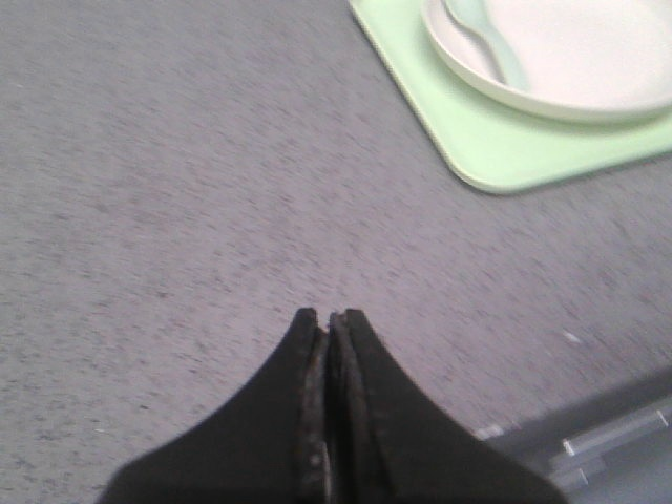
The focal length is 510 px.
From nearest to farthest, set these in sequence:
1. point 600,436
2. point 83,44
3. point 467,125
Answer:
point 600,436 < point 467,125 < point 83,44

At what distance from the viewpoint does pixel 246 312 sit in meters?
0.294

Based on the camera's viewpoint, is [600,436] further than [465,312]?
No

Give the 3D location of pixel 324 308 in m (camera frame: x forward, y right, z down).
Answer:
(0.296, -0.007, 0.046)

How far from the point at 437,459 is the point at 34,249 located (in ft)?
1.064

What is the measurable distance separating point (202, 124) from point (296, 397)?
341mm

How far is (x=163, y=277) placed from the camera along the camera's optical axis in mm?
307

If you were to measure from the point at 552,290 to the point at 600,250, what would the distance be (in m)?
0.046

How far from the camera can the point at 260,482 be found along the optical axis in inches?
2.25

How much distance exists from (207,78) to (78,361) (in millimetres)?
244

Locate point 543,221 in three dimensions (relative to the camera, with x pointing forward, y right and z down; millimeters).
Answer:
(334, 133, -5)

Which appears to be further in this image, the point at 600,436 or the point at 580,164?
the point at 580,164

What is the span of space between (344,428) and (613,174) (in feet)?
1.099

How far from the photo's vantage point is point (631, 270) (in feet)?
1.021

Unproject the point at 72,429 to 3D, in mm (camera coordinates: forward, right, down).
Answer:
(255, -130, 99)

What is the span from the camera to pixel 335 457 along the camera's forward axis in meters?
0.099

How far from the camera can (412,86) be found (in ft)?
1.320

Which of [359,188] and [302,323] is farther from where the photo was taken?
[359,188]

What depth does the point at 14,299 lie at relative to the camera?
0.299 m

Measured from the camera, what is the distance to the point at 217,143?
0.377m

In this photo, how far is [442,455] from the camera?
6.6cm

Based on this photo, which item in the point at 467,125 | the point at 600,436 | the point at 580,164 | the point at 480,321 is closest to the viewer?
the point at 600,436

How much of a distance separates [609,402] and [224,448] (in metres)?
0.258
